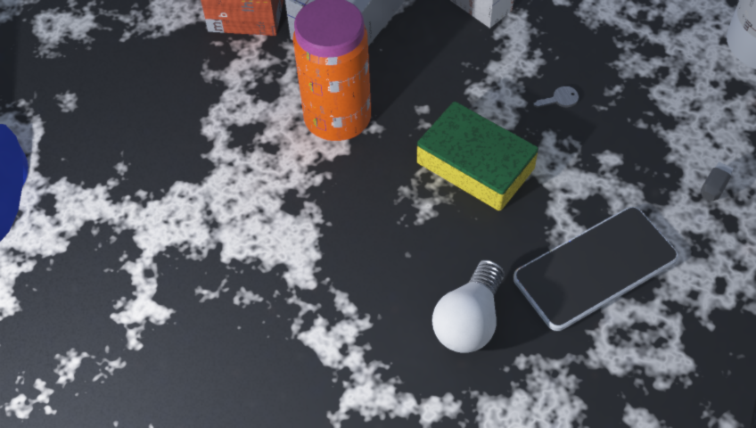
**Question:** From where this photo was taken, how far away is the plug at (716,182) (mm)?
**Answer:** 977

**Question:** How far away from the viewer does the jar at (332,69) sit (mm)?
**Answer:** 935

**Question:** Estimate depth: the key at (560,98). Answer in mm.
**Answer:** 1053

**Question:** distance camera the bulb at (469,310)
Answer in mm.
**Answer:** 867

